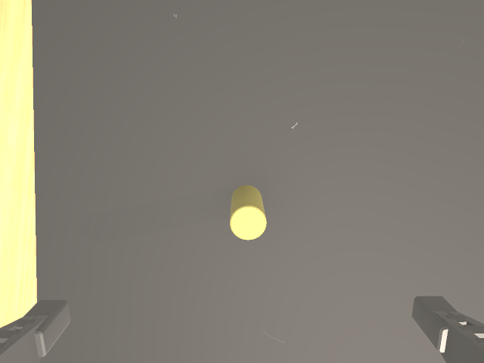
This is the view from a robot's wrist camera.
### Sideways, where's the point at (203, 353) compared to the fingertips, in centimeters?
3.2 cm to the left

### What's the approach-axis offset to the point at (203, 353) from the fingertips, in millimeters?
159 mm

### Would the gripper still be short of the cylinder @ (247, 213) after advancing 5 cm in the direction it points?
yep

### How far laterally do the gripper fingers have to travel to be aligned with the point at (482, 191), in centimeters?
18.3 cm to the right

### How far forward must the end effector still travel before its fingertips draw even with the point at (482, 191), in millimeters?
159 mm

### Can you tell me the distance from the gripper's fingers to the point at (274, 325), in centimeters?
20.4 cm

